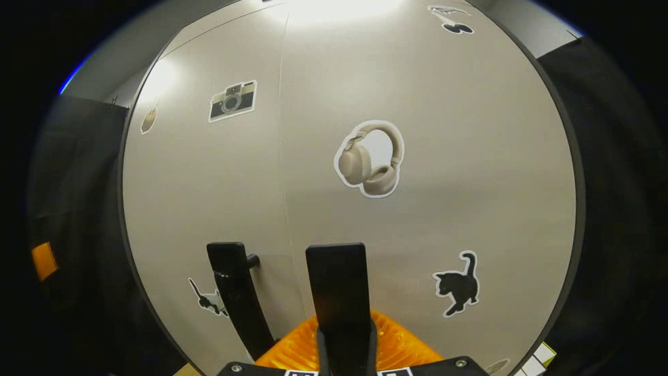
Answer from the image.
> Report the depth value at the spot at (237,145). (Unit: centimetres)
About 15.4 centimetres
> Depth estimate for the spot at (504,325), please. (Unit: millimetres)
About 107 millimetres
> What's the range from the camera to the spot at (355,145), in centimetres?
About 13.7 centimetres
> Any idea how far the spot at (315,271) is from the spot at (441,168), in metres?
About 0.105 metres
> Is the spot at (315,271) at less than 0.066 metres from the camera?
No
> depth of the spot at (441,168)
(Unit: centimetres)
About 12.9 centimetres
